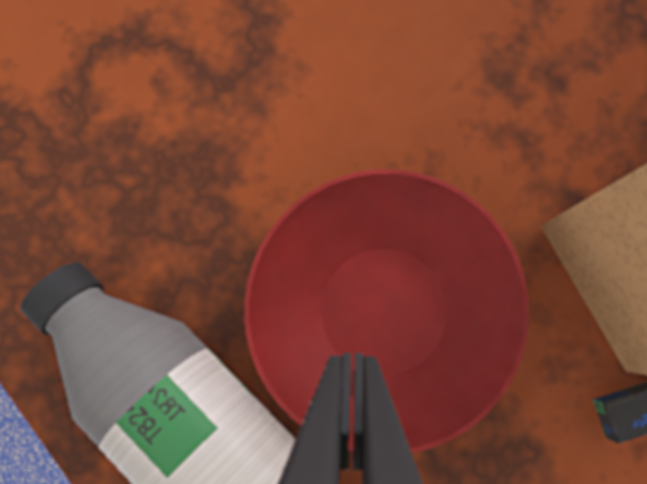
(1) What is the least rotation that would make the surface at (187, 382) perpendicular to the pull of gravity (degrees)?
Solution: 42
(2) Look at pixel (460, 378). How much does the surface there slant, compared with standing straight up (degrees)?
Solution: 43
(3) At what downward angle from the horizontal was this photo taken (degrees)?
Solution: 82
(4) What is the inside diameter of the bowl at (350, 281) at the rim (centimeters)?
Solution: 11
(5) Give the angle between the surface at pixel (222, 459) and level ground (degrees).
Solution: 20
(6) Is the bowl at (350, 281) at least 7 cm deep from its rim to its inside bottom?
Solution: no
